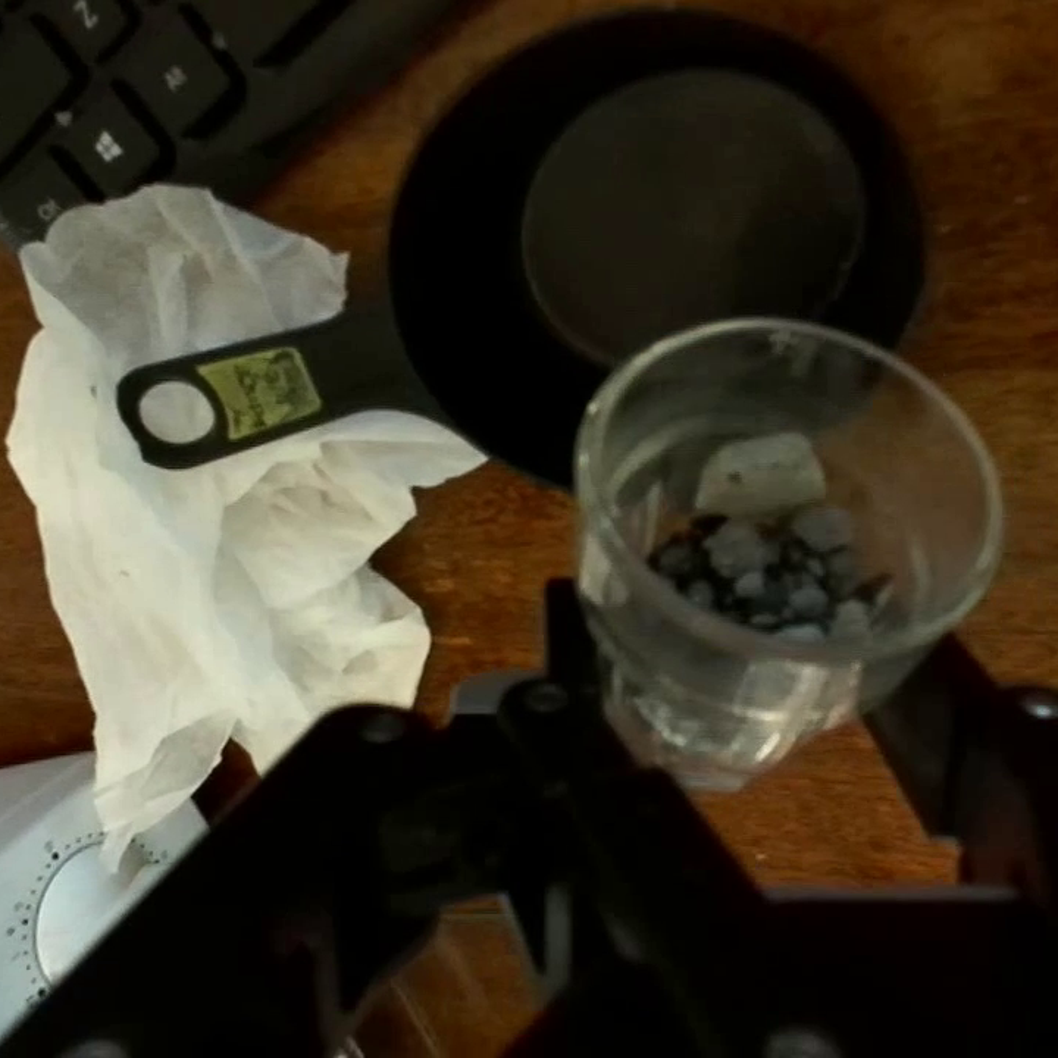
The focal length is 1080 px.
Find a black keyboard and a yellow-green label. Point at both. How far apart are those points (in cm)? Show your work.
Black keyboard: at (72, 100), depth ≈ 21.7 cm
Yellow-green label: at (262, 379), depth ≈ 20.6 cm
Difference across the image ≈ 7.1 cm
Depth difference = 21.7 - 20.6 = 1.1 cm
Total distance = √(difference across the image² + depth difference²) = √(7.1² + 1.1²) = 7.2 cm
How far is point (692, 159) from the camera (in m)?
0.194
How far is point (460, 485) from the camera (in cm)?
24.6
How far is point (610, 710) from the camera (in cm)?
15.0
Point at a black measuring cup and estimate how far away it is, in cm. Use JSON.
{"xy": [660, 188], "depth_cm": 19.8}
